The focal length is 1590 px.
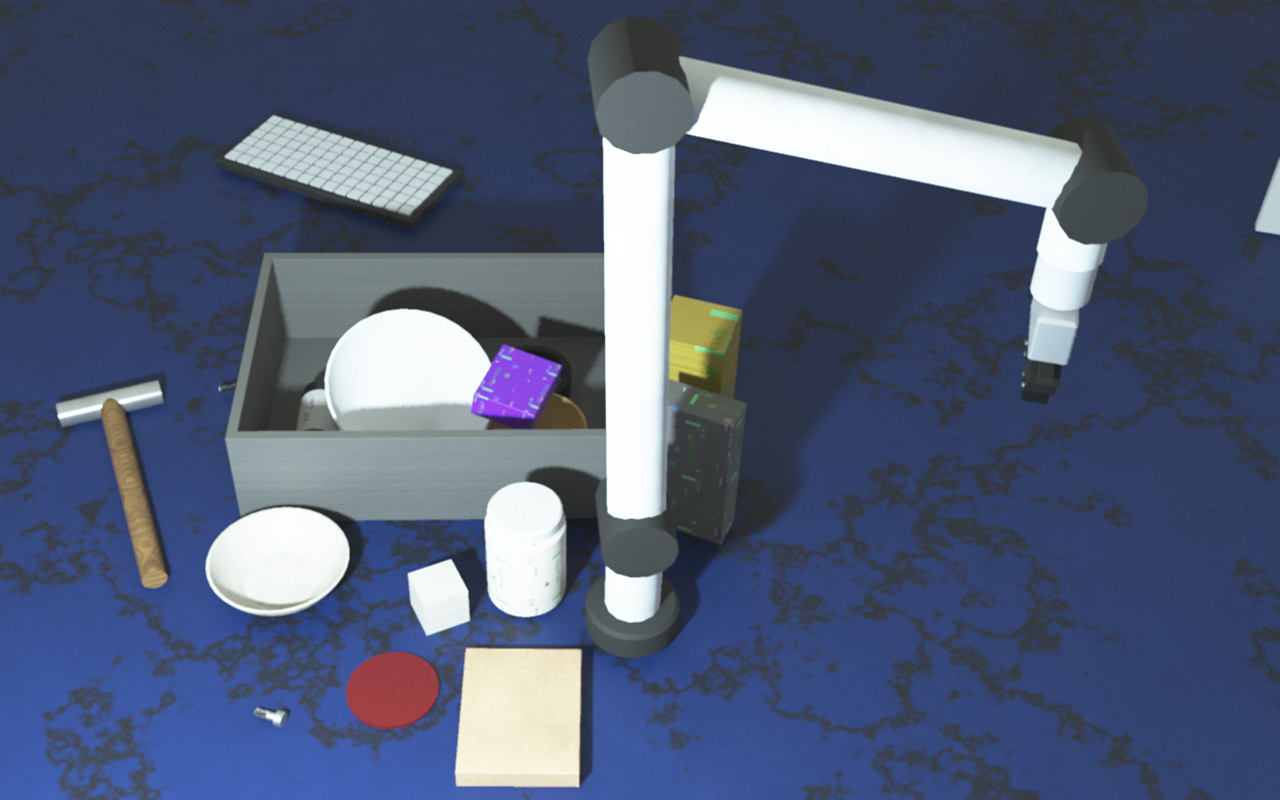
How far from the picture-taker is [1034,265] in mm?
2020

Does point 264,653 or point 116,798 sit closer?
point 116,798

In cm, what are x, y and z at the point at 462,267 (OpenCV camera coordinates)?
(-20.2, -15.0, 180.5)

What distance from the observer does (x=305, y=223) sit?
203.4 cm

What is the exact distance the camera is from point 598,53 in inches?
45.27

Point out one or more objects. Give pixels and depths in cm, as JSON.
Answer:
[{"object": "block", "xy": [439, 597], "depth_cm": 152.9}, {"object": "hammer", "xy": [125, 465], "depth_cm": 167.2}]

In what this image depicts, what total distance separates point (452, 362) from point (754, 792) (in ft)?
1.922

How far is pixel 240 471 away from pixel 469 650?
1.006ft

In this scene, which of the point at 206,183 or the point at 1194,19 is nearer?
the point at 206,183

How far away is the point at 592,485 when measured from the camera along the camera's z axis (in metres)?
1.640

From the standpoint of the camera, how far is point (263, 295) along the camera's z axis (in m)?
1.737

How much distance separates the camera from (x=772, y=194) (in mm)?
2115

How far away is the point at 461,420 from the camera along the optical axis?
1716 millimetres

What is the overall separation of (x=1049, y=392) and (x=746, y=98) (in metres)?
0.404

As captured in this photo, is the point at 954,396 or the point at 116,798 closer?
the point at 116,798

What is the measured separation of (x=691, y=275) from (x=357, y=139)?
1.699ft

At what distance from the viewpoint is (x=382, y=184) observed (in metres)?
2.073

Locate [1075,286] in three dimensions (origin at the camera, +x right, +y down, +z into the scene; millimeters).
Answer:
(355, -93, 1297)
